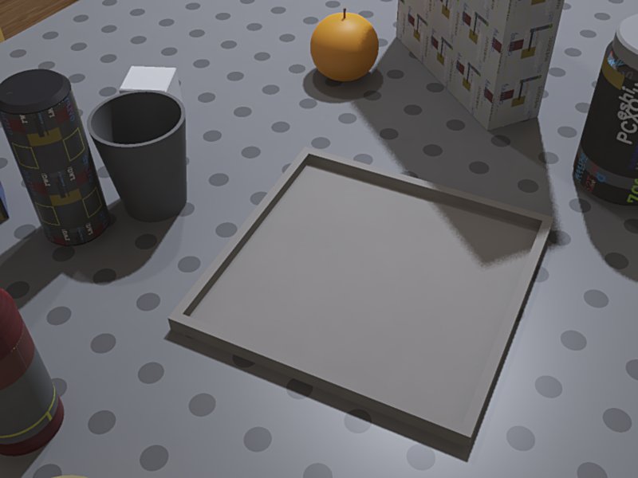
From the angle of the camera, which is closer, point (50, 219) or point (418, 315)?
point (418, 315)

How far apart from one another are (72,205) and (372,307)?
23.7 cm

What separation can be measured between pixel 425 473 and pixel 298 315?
14.4 cm

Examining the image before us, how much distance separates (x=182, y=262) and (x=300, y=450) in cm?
18.8

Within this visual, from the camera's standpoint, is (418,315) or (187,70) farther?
(187,70)

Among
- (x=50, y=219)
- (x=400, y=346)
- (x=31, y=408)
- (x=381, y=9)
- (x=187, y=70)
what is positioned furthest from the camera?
(x=381, y=9)

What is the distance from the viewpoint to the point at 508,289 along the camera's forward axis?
1.789 ft

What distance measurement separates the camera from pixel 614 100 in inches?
21.89

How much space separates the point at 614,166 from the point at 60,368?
0.44 m

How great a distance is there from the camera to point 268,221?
602 mm

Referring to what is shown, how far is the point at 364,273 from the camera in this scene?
559 millimetres

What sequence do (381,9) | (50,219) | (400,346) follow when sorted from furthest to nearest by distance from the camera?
(381,9) → (50,219) → (400,346)

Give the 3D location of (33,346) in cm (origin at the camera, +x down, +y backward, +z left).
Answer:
(6.3, -43.3, 16.7)

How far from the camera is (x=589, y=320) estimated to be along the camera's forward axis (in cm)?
52.7

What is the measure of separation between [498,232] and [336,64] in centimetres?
24.1

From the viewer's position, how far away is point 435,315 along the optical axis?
0.53 m

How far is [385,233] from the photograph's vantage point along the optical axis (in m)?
0.59

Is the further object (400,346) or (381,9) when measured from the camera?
(381,9)

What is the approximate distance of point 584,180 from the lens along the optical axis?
2.025 ft

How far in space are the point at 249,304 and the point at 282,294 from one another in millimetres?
26

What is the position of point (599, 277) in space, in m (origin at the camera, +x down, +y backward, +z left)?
(0.029, -0.556, -0.210)

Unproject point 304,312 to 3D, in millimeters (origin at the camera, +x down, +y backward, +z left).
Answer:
(53, -533, 11)

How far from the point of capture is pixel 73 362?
51.0 centimetres
